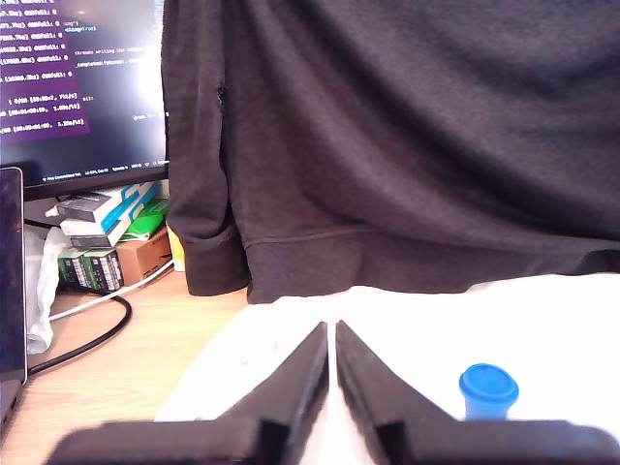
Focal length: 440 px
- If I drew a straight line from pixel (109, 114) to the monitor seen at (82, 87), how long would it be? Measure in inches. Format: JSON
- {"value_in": 1.5}
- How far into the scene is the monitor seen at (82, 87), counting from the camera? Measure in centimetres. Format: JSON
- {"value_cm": 47.8}
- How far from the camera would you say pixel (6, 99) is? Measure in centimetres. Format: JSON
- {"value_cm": 45.0}
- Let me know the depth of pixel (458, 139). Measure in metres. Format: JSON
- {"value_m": 0.392}
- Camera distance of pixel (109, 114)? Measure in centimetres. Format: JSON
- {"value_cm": 49.7}
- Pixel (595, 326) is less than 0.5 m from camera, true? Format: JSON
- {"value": true}
